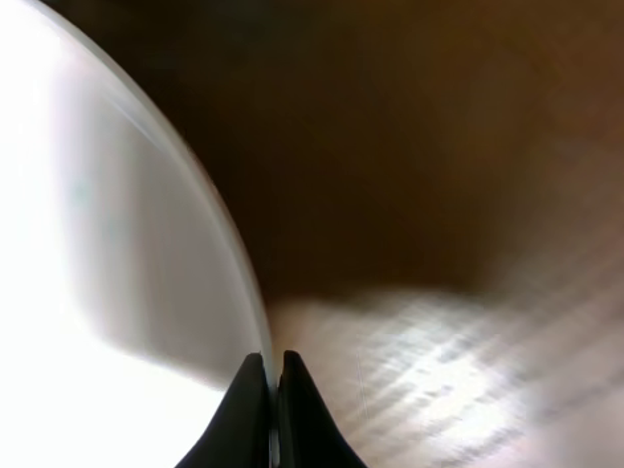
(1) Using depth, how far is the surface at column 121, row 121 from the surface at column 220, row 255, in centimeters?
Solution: Roughly 3.9 cm.
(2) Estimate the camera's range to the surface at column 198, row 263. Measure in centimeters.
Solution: Roughly 10.1 cm.
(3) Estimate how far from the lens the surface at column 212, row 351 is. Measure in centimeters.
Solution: Roughly 10.3 cm.
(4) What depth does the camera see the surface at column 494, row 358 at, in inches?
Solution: Roughly 4.7 in.
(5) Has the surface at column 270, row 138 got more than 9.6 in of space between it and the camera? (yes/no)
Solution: No.
